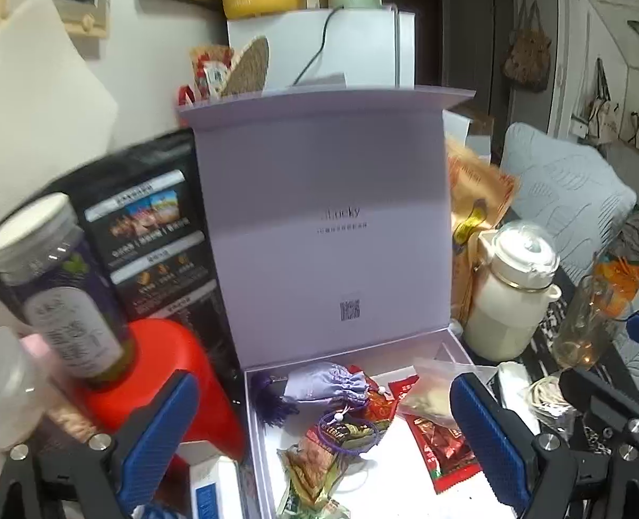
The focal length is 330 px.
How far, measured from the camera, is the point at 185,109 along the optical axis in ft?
0.622

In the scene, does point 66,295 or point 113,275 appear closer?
point 66,295

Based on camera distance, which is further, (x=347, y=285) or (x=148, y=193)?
(x=347, y=285)

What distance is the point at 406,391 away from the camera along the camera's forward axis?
0.320 meters

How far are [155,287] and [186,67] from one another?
2.241ft

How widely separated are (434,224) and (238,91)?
14.62 inches

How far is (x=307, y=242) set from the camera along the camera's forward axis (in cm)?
27.7

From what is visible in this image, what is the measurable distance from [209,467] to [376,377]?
8.25 inches

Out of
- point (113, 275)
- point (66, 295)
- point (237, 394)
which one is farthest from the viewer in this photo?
point (237, 394)

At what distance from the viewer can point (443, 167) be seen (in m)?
0.285

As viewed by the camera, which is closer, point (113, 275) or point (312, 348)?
point (113, 275)

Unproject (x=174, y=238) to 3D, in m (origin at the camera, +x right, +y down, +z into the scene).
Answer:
(-0.119, -0.019, 0.249)

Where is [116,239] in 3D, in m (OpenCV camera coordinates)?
(-0.160, -0.018, 0.220)

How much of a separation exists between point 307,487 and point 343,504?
4.8 centimetres

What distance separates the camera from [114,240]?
21.9 centimetres

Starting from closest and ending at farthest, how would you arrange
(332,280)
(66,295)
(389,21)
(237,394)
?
(66,295)
(332,280)
(237,394)
(389,21)

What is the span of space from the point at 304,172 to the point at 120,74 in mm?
431

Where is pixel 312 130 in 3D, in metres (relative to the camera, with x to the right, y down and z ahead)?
(-0.006, -0.108, 0.255)

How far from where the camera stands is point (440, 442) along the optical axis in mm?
257

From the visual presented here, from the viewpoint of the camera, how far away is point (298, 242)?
10.86 inches

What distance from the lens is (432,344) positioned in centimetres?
33.7

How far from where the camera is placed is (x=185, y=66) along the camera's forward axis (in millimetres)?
651

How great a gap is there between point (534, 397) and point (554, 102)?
1.863 meters
